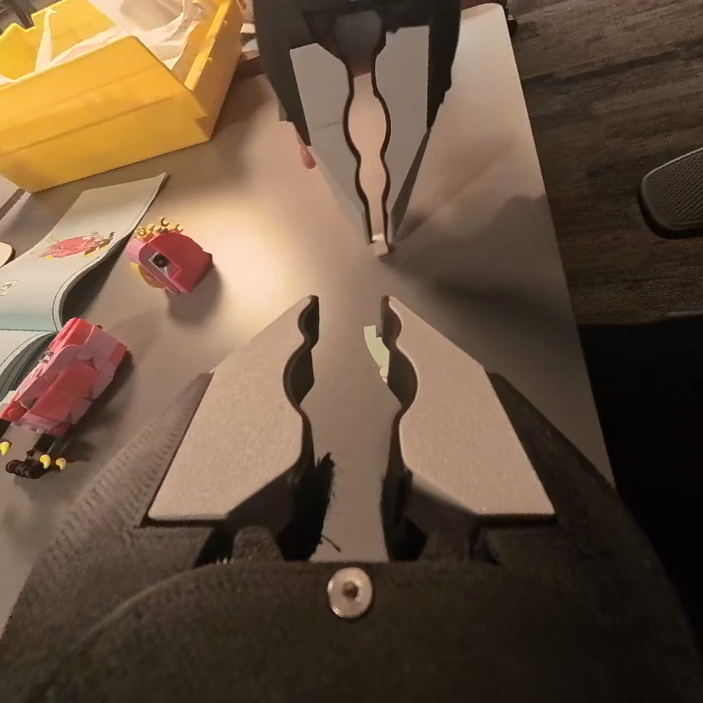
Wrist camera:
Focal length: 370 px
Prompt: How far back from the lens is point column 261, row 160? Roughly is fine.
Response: Relative to the camera, point column 261, row 160 sits at a depth of 332 mm.

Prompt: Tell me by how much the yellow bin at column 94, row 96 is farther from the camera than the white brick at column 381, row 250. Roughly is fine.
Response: Depth-wise, the yellow bin at column 94, row 96 exceeds the white brick at column 381, row 250 by 112 mm.

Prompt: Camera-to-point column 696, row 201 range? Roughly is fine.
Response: In this image, the depth of point column 696, row 201 is roughly 263 mm.

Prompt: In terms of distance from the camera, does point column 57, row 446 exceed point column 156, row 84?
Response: No.

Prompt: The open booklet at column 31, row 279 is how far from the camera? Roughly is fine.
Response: In camera coordinates, the open booklet at column 31, row 279 has a depth of 309 mm.

